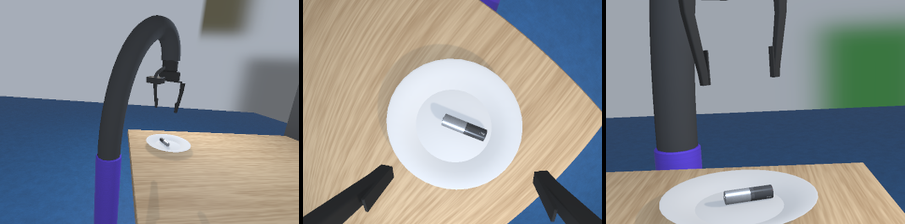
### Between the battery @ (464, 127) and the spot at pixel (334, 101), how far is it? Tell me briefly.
Around 245 mm.

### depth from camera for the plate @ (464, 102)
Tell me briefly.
Looks like 278 mm.

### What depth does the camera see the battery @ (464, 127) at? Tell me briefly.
268 mm, roughly.

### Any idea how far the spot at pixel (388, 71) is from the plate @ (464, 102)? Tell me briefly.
130 mm or so.

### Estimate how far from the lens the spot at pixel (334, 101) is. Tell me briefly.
Roughly 313 mm.

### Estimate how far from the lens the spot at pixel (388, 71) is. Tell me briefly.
Its depth is about 287 mm.

